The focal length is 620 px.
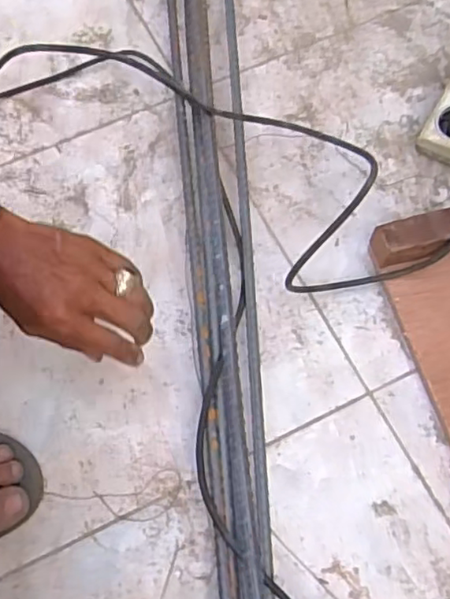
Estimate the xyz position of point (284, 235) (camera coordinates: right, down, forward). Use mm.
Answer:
(61, -69, 659)

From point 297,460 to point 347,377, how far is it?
9.3 centimetres

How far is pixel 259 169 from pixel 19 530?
0.43 metres

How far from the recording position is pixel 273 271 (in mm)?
637

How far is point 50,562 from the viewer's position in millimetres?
531

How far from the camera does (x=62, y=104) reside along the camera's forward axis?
2.350 feet

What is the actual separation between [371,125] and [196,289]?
0.976 feet

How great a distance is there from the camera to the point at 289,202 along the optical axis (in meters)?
0.67

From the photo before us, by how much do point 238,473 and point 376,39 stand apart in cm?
54.6

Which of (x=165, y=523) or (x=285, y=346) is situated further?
(x=285, y=346)

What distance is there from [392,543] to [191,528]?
0.559 ft

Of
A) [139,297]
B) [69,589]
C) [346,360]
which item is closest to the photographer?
[139,297]

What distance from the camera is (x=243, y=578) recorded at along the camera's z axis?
500mm

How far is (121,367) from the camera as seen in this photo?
1.940ft

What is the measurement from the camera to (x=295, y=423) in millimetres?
582

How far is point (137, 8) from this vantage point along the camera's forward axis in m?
0.78

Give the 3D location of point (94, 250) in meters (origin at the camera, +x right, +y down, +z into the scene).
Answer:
(-0.098, -0.037, 0.451)

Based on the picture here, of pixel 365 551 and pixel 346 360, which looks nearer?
pixel 365 551

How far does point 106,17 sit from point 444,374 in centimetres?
58.6

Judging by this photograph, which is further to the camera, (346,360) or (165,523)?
(346,360)

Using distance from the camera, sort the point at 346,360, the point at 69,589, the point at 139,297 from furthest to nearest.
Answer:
the point at 346,360
the point at 69,589
the point at 139,297

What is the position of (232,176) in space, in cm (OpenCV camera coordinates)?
(0.7, -13.8, 68.5)

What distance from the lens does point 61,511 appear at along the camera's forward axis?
54.6cm
